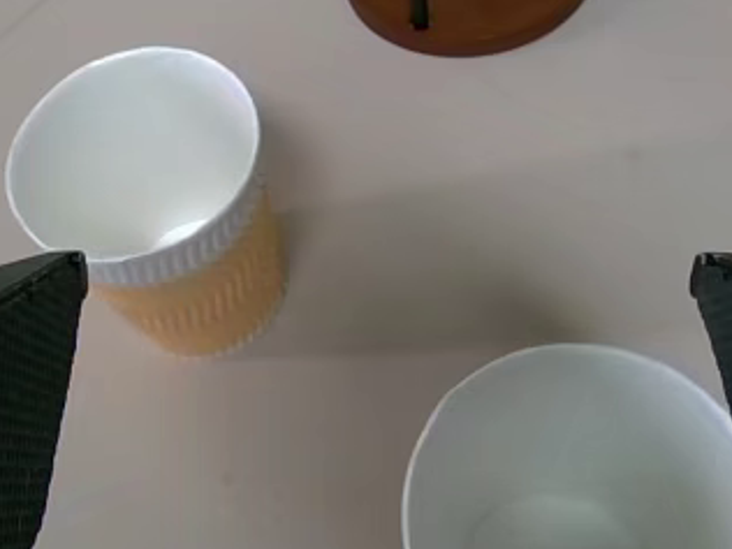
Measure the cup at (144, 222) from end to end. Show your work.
Physical size ≈ 9.5 cm
Opposite edges: (116, 55), (165, 347)
Apparent size = √((165 - 116)² + (347 - 55)²) = 296 px
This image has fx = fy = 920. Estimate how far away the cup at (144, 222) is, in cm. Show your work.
Distance = focal length × physical size / apparent size = 920 × 9.5 / 296 = 29.5 cm
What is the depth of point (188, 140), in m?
0.283
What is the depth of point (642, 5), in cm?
35.7
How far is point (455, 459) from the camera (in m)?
0.218
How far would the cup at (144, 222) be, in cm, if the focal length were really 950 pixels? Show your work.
Distance = focal length × physical size / apparent size = 950 × 9.5 / 296 = 30.5 cm
